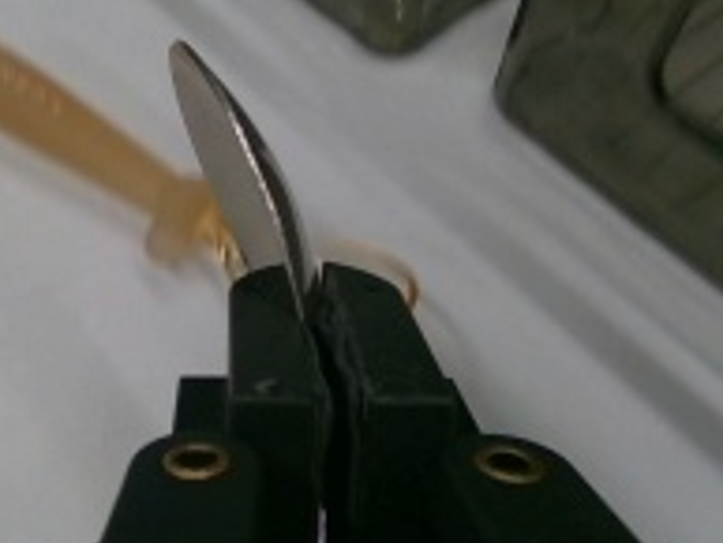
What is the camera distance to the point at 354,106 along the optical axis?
0.659ft

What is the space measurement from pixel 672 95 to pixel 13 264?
138 mm

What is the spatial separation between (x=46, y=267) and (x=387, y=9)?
3.95 inches

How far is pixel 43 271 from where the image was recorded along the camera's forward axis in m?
0.172

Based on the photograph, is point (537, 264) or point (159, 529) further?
point (537, 264)

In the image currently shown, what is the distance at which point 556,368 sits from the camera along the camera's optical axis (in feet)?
0.558

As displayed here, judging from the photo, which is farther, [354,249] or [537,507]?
[354,249]

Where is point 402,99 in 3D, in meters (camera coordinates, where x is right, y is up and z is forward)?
(0.009, 0.042, 0.202)

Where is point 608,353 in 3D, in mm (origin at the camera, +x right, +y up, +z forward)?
(48, -16, 172)

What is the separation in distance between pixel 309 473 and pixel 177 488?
1.5cm

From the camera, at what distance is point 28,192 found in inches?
7.18

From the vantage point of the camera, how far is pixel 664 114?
16.4cm

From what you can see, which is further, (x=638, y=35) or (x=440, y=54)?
(x=440, y=54)

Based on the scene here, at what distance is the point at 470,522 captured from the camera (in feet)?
0.216

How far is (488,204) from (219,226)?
0.199 ft

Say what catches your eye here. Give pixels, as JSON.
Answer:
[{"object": "small metal utensil", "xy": [241, 177]}]

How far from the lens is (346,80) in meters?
0.205

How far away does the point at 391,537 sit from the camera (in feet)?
0.252
